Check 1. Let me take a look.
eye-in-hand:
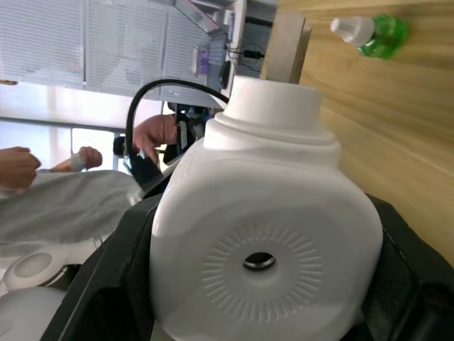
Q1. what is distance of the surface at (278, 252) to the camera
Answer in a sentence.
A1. I'd say 6.7 centimetres.

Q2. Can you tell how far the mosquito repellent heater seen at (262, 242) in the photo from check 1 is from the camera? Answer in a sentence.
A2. It's roughly 6.6 centimetres from the lens.

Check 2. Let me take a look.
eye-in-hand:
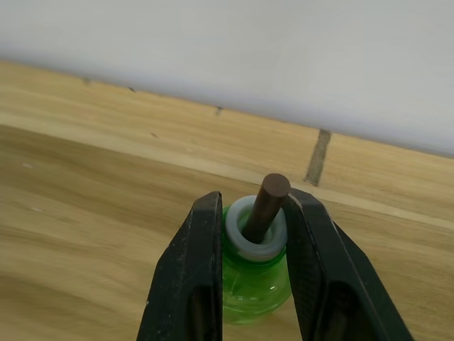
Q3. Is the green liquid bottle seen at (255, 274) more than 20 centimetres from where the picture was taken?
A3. No.

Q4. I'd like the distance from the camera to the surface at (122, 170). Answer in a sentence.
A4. That's 15.8 centimetres.

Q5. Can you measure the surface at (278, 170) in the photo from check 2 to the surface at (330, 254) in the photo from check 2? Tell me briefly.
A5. Close to 11.1 centimetres.

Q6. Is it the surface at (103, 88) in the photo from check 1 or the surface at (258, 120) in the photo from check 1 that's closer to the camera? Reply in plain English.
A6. The surface at (258, 120) in the photo from check 1, by the look of it.

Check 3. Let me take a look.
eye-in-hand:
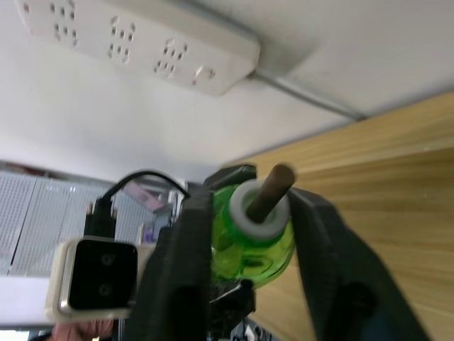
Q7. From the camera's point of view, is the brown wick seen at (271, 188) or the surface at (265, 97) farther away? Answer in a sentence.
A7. My answer is the surface at (265, 97).

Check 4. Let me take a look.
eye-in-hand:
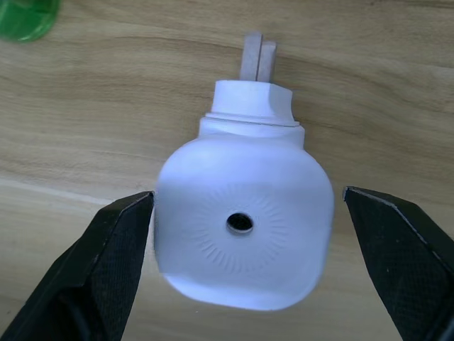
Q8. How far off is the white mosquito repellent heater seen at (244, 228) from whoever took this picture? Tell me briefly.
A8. 8.7 centimetres or so.

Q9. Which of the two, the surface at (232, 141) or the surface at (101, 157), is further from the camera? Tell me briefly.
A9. The surface at (101, 157).

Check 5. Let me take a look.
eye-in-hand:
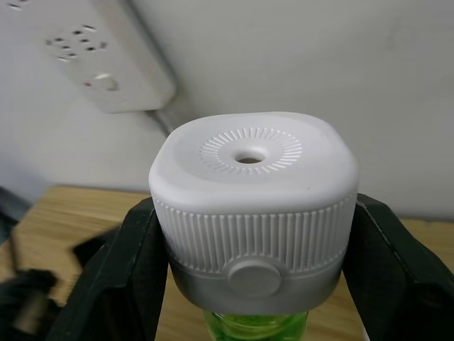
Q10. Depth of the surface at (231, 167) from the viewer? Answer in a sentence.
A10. It's 7.3 centimetres away.

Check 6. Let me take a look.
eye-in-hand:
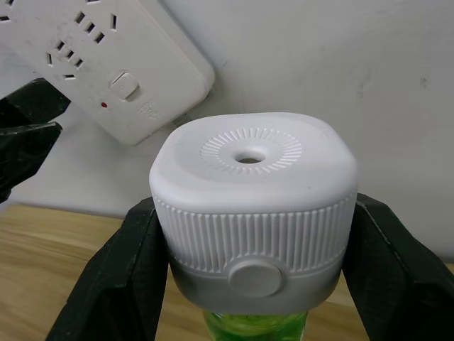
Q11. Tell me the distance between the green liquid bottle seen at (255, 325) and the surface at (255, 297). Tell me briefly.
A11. 1.7 centimetres or so.

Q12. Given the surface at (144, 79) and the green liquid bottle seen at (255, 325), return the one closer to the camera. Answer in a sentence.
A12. The green liquid bottle seen at (255, 325) is closer.

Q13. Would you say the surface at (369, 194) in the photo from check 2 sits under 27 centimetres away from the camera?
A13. Yes.

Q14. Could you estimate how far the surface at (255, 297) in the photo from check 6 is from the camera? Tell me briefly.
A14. Depth: 7.1 centimetres.

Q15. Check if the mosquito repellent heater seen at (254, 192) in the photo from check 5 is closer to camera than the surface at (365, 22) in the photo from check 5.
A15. Yes.

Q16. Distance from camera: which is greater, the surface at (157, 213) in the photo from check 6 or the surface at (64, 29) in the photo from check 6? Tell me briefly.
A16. Farther: the surface at (64, 29) in the photo from check 6

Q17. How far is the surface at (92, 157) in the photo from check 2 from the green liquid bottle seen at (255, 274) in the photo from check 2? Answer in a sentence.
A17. It's about 12.0 centimetres.

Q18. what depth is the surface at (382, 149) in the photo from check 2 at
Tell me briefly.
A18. 19.2 centimetres from the camera.

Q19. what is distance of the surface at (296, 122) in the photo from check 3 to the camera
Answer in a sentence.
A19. That's 40.1 centimetres.

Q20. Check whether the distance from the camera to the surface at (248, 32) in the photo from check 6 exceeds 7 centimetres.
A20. Yes.

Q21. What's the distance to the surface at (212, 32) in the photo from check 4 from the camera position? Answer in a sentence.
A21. The surface at (212, 32) in the photo from check 4 sits about 11.1 centimetres away.

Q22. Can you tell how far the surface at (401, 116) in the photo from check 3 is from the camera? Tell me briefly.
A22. Roughly 28.9 centimetres.

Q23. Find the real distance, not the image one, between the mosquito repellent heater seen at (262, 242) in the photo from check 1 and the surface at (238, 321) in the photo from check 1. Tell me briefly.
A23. Just about 2.4 centimetres.

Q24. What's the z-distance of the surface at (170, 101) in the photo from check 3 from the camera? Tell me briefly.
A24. 40.9 centimetres from the camera.

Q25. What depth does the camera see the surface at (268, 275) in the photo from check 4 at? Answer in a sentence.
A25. It's about 8.6 centimetres away.

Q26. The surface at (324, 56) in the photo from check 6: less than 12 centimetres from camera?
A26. No.

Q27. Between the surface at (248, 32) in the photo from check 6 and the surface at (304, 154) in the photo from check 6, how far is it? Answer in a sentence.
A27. I'd say 11.6 centimetres.

